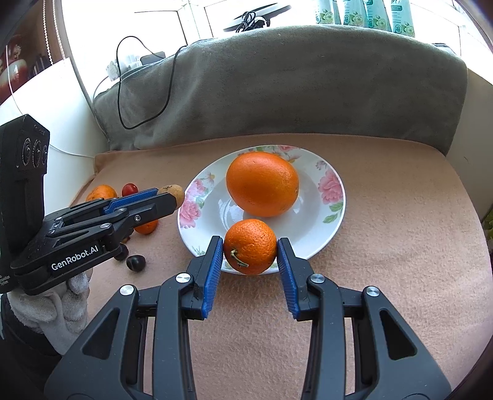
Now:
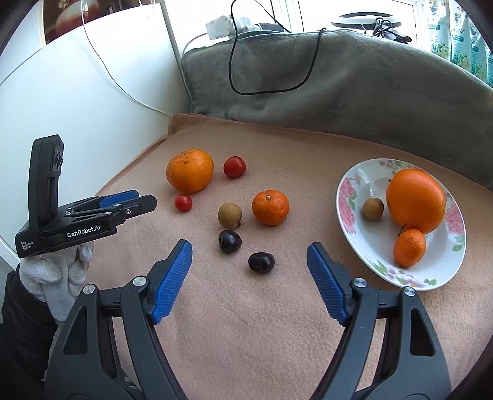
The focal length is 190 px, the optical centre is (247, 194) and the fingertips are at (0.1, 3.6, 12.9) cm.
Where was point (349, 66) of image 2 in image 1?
[198, 75]
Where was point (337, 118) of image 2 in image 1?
[204, 125]
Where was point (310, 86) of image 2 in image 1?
[178, 104]
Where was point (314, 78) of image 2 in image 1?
[179, 96]
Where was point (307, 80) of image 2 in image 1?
[170, 102]
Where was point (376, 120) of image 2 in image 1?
[236, 115]
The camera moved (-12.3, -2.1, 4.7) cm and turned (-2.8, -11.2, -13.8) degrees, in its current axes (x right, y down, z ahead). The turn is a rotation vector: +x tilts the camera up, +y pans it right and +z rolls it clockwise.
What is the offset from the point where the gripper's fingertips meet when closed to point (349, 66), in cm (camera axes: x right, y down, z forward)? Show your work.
In image 1: (198, 75)
Lens distortion: too large to triangulate
Estimated depth: about 19.2 cm
Right of the camera: about 14.2 cm
Down from the camera: about -18.0 cm
Offset = (right, down, depth) - fingertips = (14.2, -18.0, 19.2) - (0.1, 3.6, 12.9) = (14.1, -21.6, 6.3) cm
Would the fingertips close on that exact spot? no
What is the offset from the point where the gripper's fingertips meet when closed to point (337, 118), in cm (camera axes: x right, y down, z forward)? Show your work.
In image 1: (204, 125)
Lens distortion: too large to triangulate
Estimated depth: about 25.8 cm
Right of the camera: about 14.2 cm
Down from the camera: about -12.0 cm
Offset = (right, down, depth) - fingertips = (14.2, -12.0, 25.8) - (0.1, 3.6, 12.9) = (14.1, -15.6, 12.9) cm
Would the fingertips close on that exact spot? no
